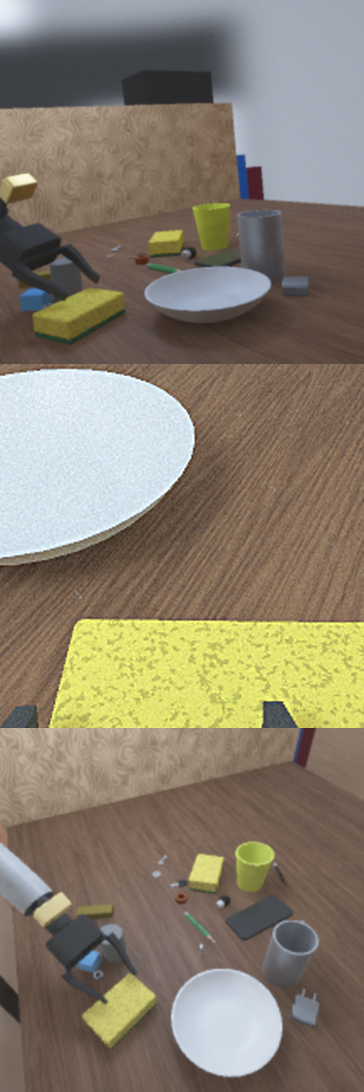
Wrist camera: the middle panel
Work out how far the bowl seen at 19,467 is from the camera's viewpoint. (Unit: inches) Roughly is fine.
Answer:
Maybe 13 inches.
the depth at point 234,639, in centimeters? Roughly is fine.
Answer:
Close to 19 centimeters.
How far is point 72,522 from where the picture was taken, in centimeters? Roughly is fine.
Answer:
It's 28 centimeters away.
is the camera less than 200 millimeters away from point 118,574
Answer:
No
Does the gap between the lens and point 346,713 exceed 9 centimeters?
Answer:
Yes
